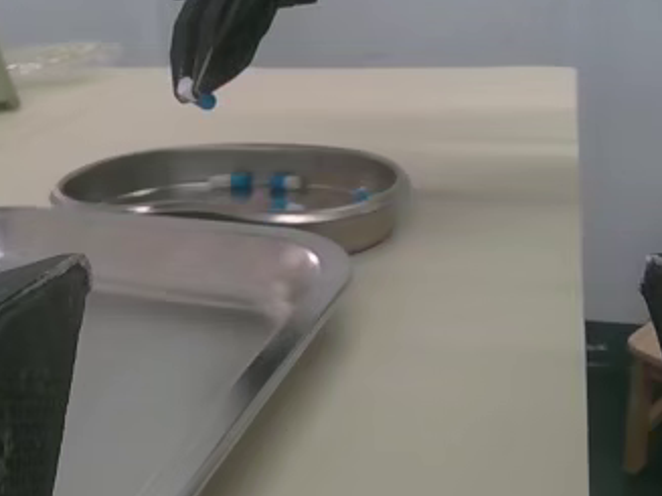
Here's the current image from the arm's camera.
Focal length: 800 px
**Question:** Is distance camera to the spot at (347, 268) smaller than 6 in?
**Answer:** no

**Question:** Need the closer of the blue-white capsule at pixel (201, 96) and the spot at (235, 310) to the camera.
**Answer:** The spot at (235, 310), by the look of it.

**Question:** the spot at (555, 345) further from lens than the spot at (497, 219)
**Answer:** no

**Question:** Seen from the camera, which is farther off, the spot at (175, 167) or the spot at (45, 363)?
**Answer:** The spot at (175, 167) is further away.

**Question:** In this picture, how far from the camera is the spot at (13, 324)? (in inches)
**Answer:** 3.0 in or so.

